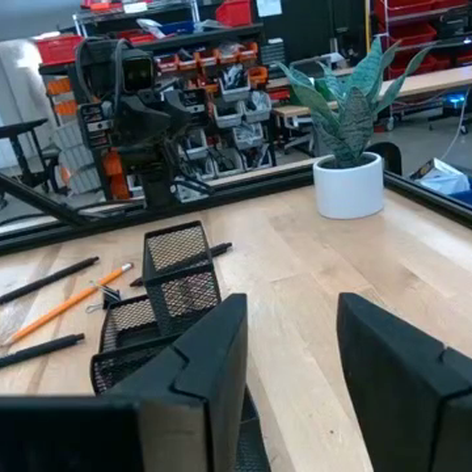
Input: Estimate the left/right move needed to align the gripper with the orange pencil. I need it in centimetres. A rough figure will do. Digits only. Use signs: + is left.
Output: 26
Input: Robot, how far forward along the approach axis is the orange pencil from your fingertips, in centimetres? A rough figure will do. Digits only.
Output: 30
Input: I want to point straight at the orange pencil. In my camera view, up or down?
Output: down
